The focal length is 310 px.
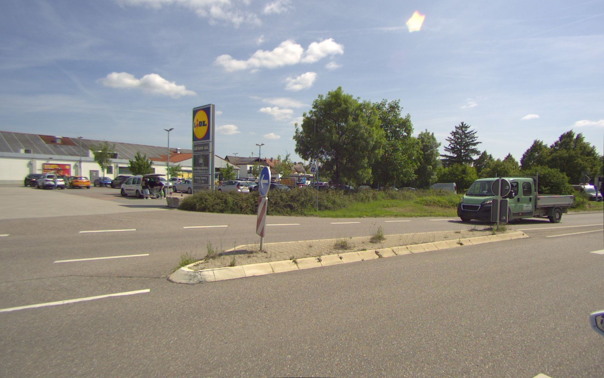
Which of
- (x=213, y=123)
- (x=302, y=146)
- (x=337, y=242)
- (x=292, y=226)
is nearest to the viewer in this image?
(x=337, y=242)

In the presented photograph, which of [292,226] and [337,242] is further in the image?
[292,226]

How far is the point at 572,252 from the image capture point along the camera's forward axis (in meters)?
7.46

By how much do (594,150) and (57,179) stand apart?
68938mm

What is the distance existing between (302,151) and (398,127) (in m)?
12.6

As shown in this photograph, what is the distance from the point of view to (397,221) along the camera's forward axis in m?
13.7

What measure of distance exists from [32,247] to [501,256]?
33.7 feet

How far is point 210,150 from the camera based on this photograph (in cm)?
1861

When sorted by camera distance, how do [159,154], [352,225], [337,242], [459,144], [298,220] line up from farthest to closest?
[459,144]
[159,154]
[298,220]
[352,225]
[337,242]

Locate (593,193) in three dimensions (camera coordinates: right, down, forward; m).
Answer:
(38.49, 0.28, 41.21)

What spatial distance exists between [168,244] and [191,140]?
1360cm

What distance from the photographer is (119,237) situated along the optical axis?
809cm

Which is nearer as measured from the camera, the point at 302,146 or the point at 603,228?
the point at 603,228

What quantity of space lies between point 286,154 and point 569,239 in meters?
37.9

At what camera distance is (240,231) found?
969cm

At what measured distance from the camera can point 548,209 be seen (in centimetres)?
1592

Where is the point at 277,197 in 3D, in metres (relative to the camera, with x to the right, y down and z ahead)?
(-1.47, 0.33, 16.78)

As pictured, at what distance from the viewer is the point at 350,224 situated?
1201 centimetres

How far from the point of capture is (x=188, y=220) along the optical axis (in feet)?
39.2

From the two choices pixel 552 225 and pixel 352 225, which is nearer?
pixel 352 225

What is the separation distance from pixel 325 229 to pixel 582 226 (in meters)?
11.2

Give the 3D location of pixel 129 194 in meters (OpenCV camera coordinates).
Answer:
(-14.32, 0.28, 25.34)

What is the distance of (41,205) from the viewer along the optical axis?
1553 cm
